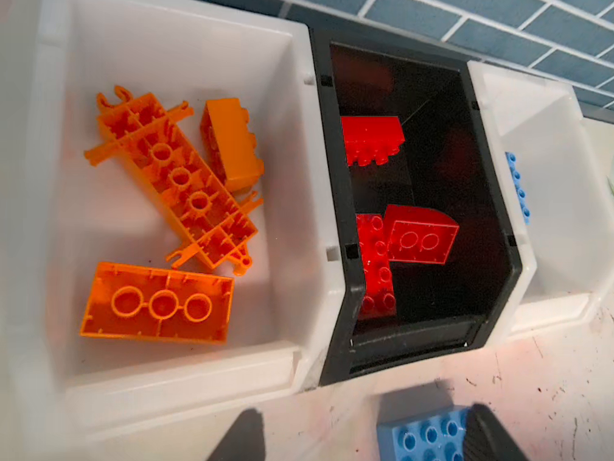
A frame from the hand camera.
Relative to where the gripper currently aims, the white bin seen at x=192, y=52 lies 9.3 centimeters left and 4.6 centimeters up.
Your fingertips get to the blue lego seen at x=420, y=442 if you move the hand 3.3 centimeters right, 15.1 centimeters down and 8.9 centimeters forward.
The separation between the fingertips and the red lego seen at x=420, y=229 measures 19.0 centimeters.
The fingertips would draw even with the white bin seen at x=192, y=52 after a forward move of 16.4 centimeters.
